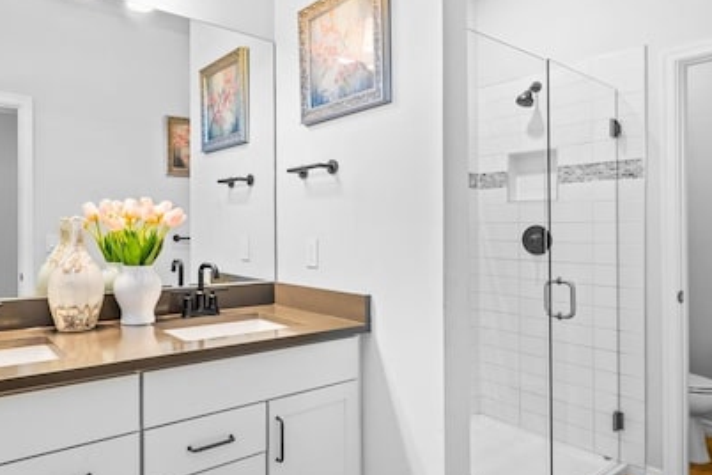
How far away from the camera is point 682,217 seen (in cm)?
260

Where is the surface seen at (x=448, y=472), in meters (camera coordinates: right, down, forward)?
(0.27, 0.70, 1.61)

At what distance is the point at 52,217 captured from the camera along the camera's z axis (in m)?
1.66

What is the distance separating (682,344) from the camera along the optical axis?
103 inches

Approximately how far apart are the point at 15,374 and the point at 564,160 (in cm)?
260

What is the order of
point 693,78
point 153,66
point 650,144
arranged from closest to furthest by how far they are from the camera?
point 153,66 → point 650,144 → point 693,78

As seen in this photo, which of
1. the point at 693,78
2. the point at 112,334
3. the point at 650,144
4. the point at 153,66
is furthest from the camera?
the point at 693,78

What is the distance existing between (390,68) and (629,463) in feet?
7.57

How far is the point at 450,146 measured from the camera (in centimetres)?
159

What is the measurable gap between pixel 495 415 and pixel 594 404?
1.69ft

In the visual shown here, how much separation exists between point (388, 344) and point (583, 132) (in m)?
1.72

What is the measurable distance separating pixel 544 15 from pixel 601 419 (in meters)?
2.26

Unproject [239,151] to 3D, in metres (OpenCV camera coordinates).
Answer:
(-0.50, -0.36, 2.15)

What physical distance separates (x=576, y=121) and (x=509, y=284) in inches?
35.4

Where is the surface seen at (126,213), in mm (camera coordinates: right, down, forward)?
(-781, -82, 1697)

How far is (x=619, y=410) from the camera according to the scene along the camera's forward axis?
2.80 m

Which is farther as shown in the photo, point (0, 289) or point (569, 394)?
point (569, 394)

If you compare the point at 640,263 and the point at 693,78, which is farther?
the point at 693,78

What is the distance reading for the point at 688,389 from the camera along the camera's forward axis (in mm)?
2741

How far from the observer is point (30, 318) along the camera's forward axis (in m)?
1.59

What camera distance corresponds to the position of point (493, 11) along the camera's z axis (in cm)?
347

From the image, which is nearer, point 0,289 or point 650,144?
point 0,289

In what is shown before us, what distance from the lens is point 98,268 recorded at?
1593 millimetres
